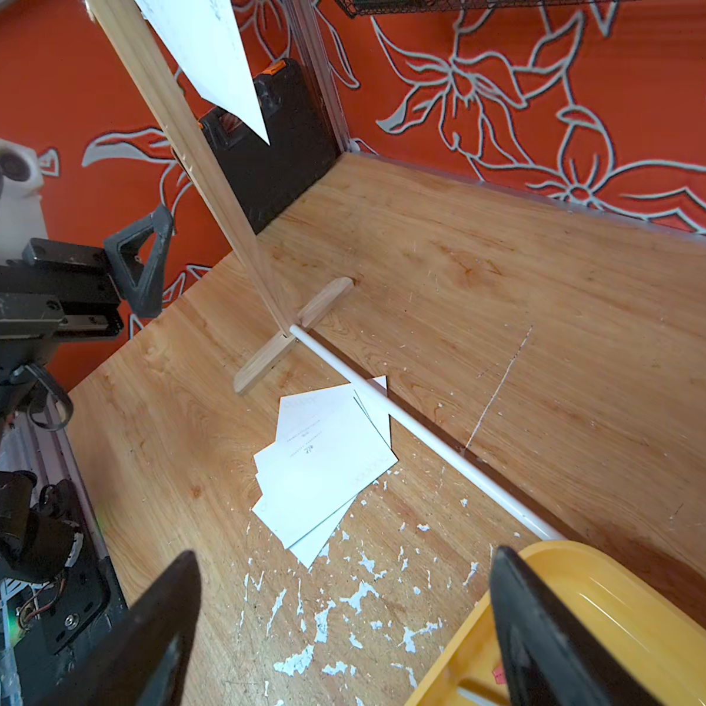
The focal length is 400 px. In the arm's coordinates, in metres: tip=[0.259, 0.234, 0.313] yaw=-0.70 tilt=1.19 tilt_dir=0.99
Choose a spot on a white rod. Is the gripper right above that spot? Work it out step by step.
White rod: pixel (373, 398)
Spot straight below the gripper: (449, 659)
Offset right in the image ≈ -0.057 m
Offset up in the image ≈ 0.233 m
Image right, in the arm's axes = (cos(yaw), sin(yaw)) = (cos(-0.70), sin(-0.70)) = (0.765, -0.644)
Image up, in the arm's axes = (-sin(yaw), cos(yaw)) = (0.644, 0.765)
Move = offset right × image right + offset up × image up = -0.057 × (0.765, -0.644) + 0.233 × (0.644, 0.765) = (0.106, 0.215) m
Target = tip + move = (0.259, 0.234) + (0.106, 0.215) = (0.365, 0.449) m
Length of the move = √(0.106² + 0.215²) = 0.240 m
Lined up (within 0.02 m)? 0.240 ≥ 0.02, so no
